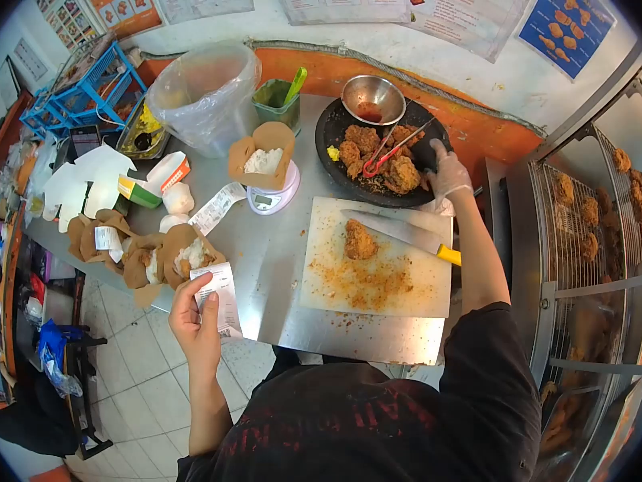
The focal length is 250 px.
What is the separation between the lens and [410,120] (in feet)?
1.952

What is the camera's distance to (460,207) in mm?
394

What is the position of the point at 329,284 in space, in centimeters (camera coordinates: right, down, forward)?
(1.7, 9.2, 51.7)

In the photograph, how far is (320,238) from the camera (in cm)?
53.9

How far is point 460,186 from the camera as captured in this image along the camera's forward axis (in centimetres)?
42.9

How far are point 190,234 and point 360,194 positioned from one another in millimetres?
386

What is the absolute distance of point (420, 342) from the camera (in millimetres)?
498

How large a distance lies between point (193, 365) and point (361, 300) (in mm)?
358

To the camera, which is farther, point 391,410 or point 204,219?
point 204,219

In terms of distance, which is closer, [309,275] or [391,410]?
[391,410]

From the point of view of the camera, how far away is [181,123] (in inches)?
16.36

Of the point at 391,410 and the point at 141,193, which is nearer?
the point at 391,410

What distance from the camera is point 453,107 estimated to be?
0.577m

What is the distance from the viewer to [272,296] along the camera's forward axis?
521mm

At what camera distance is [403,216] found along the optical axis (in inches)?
22.30

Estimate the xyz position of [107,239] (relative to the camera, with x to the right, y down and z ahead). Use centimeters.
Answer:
(-50.7, -0.5, 42.3)

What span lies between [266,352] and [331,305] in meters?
0.935

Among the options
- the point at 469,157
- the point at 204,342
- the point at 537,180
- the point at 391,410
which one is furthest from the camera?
the point at 469,157

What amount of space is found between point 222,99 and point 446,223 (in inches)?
22.46

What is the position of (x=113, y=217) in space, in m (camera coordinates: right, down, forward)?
(-0.532, -0.063, 0.467)

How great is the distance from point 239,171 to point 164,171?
269 millimetres

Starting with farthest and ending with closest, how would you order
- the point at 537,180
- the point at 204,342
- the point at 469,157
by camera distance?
1. the point at 469,157
2. the point at 537,180
3. the point at 204,342

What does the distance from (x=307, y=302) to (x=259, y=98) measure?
19.12 inches
